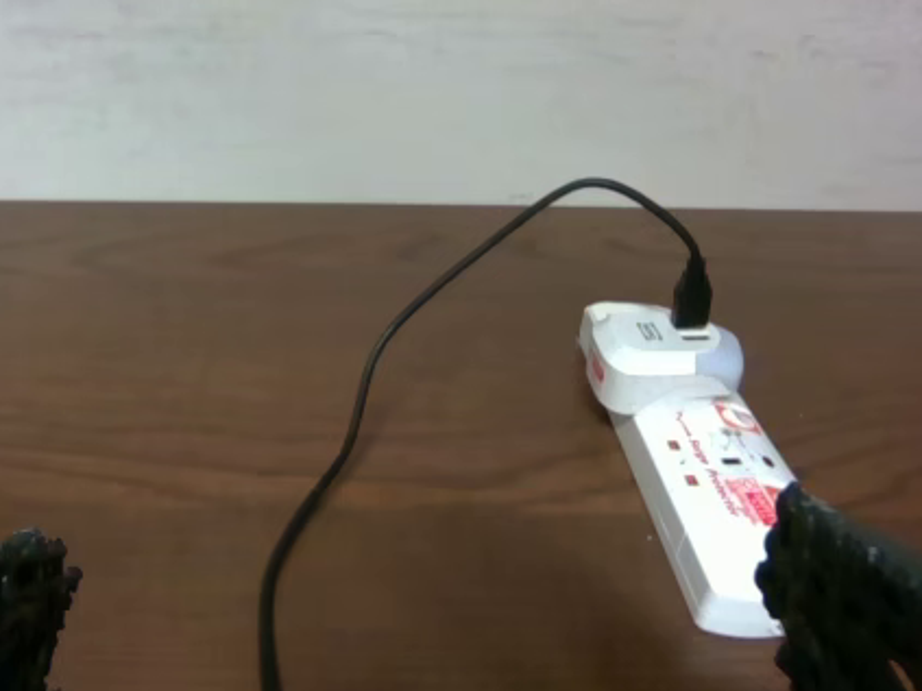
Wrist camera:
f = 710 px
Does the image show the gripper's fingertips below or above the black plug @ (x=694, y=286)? Below
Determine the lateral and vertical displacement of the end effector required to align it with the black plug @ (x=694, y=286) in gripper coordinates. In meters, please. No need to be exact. 0.14 meters to the right / 0.06 meters down
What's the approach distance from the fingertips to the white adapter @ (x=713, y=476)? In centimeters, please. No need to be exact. 18 centimeters
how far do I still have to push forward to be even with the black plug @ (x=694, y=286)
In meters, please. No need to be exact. 0.25 meters
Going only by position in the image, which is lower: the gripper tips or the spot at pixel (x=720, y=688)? The spot at pixel (x=720, y=688)
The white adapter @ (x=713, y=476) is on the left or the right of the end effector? Right
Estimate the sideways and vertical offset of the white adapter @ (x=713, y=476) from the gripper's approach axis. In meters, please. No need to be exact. 0.14 meters to the right / 0.12 meters down
